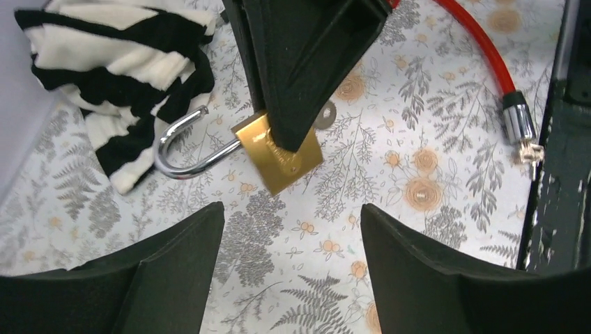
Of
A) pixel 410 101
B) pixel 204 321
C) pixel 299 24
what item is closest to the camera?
pixel 299 24

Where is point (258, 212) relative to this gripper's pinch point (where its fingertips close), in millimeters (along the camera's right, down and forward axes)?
(-47, 36, 236)

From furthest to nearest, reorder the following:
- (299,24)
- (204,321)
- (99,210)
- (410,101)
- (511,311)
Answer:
1. (99,210)
2. (410,101)
3. (204,321)
4. (299,24)
5. (511,311)

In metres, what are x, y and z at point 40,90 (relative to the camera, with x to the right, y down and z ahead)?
(-0.429, -0.133, 0.496)

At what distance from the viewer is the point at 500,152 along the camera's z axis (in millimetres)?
349

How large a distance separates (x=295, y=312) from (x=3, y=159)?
0.518m

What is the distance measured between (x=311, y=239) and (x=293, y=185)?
7.1 cm

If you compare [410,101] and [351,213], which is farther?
[410,101]

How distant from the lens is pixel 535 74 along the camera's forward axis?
365 millimetres

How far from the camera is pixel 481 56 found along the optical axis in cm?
38.4

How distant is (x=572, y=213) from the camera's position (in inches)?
12.52

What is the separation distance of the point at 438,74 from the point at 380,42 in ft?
0.297

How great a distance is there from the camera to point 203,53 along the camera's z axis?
427mm

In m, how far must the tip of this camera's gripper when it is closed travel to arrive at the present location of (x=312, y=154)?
0.039

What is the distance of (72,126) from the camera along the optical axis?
1.585ft

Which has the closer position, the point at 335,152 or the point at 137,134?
the point at 335,152

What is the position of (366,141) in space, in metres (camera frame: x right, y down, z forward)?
(0.089, -0.037, 0.383)

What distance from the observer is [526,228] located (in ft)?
1.061

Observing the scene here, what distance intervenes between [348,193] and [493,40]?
27.7 centimetres

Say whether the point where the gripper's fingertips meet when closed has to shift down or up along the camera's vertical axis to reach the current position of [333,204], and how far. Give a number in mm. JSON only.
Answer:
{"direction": "down", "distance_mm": 23}

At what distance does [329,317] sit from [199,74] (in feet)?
1.142

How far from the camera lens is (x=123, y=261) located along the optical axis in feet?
0.251

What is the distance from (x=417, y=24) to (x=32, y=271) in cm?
65.0

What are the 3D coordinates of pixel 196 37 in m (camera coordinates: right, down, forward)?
(-0.141, -0.187, 0.418)

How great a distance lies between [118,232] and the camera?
1.366 ft

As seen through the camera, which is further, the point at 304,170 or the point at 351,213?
the point at 351,213

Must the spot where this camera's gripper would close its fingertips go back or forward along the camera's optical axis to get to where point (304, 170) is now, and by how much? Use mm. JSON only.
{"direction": "forward", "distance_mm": 27}
